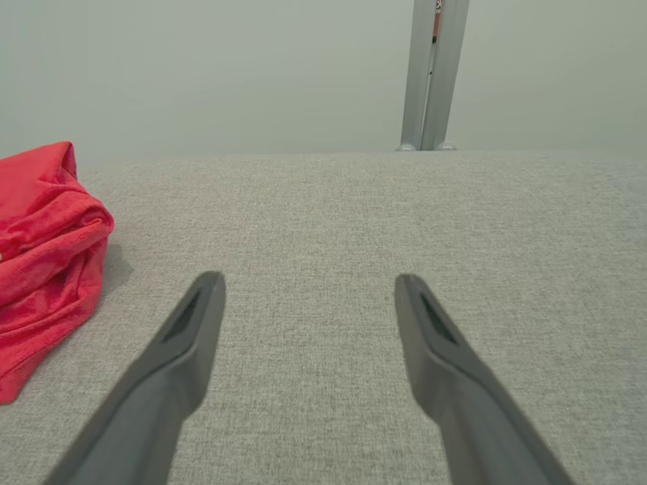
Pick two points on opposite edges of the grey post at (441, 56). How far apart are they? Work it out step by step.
Physical size ≈ 7.4 cm
Edges: (409, 53), (459, 58)
Apparent size = sqrt((459 - 409)^2 + (58 - 53)^2) = 50 px
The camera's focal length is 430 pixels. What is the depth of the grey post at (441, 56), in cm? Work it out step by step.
Distance = focal length * physical size / apparent size = 430 * 7.4 / 50 = 63.6 cm
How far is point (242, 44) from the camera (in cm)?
61.6
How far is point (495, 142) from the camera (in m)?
0.703
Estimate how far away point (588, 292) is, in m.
0.220
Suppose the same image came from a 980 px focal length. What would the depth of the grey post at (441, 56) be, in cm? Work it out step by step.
Distance = focal length * physical size / apparent size = 980 * 7.4 / 50 = 145.0 cm
